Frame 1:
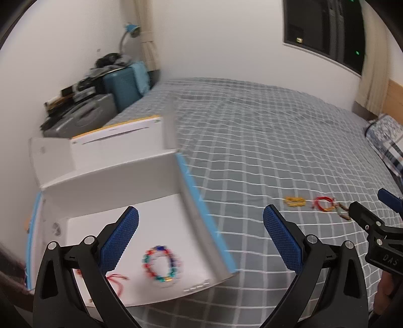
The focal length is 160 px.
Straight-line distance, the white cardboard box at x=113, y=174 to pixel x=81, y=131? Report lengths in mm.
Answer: About 550 millimetres.
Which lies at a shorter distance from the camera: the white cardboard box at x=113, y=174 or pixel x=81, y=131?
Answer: The white cardboard box at x=113, y=174.
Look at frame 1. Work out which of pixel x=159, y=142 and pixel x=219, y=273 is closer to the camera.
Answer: Pixel x=219, y=273.
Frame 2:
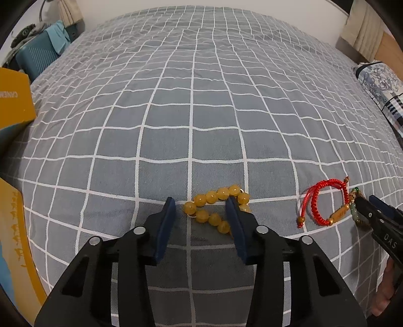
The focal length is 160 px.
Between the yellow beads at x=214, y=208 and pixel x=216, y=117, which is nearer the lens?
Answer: The yellow beads at x=214, y=208.
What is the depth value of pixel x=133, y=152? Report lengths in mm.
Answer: About 131 millimetres.
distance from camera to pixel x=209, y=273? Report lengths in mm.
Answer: About 92 millimetres.
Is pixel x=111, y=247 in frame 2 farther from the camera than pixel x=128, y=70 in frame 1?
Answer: No.
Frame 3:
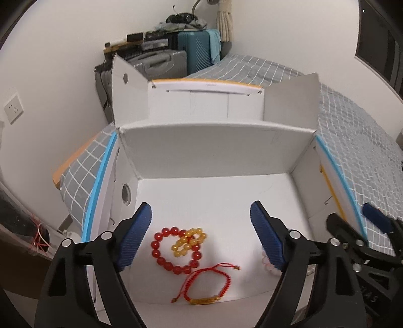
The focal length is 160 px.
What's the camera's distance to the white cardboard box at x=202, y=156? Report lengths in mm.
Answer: About 248 millimetres.
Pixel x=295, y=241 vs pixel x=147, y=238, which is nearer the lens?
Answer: Pixel x=295, y=241.
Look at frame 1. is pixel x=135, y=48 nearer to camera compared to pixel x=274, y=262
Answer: No.
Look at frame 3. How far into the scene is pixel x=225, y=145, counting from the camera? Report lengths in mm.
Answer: About 234 millimetres.
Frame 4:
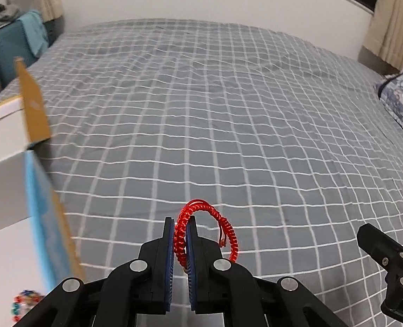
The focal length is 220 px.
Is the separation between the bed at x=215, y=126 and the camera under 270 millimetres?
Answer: No.
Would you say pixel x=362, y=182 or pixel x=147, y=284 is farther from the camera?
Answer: Pixel x=362, y=182.
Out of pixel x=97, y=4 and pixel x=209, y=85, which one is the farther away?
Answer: Pixel x=97, y=4.
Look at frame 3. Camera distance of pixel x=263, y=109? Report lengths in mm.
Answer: About 423 millimetres.
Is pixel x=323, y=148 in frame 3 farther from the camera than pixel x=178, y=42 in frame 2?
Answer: No.
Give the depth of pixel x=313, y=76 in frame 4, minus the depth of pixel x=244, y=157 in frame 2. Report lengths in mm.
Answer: 625 millimetres.
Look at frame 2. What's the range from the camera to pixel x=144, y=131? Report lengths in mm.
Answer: About 143 millimetres.
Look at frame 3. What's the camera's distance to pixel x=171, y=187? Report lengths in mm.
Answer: About 273 millimetres.
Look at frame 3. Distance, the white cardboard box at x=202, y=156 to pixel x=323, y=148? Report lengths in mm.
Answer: About 213 millimetres.
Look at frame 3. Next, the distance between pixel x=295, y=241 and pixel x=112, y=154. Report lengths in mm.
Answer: About 202 millimetres.
